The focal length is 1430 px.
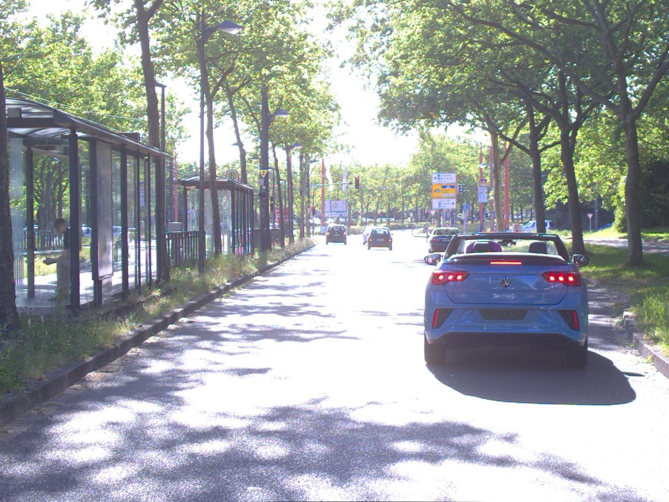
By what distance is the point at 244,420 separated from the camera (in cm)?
1102

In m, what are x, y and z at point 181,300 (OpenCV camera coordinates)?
(-2.46, 0.79, 23.01)

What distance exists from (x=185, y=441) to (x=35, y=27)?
186 ft

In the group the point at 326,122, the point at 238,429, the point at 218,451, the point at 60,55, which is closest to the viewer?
the point at 218,451

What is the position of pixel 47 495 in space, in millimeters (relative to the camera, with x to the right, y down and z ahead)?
(-1594, 1349, 7971)

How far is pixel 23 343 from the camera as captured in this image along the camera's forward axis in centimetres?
1423

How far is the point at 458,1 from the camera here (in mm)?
37310

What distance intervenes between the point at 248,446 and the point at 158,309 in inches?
433

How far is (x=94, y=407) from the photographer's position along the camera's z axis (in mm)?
11729

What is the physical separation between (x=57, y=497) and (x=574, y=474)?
10.4ft

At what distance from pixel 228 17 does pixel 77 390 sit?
24.3m

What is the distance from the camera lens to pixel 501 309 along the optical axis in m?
14.5

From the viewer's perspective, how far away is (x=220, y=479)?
8.54m

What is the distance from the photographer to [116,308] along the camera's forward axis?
62.2 ft

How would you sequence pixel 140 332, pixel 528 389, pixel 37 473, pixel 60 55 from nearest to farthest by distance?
1. pixel 37 473
2. pixel 528 389
3. pixel 140 332
4. pixel 60 55

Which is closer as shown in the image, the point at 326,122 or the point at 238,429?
the point at 238,429

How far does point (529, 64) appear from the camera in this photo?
50198mm

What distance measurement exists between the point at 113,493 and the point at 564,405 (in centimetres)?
536

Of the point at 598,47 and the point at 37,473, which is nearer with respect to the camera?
the point at 37,473

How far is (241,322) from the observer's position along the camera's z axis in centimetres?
2147

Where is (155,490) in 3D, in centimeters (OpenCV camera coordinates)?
(-103, 137, 824)

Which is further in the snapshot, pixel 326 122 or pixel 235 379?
pixel 326 122

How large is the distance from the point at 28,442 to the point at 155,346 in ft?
24.1
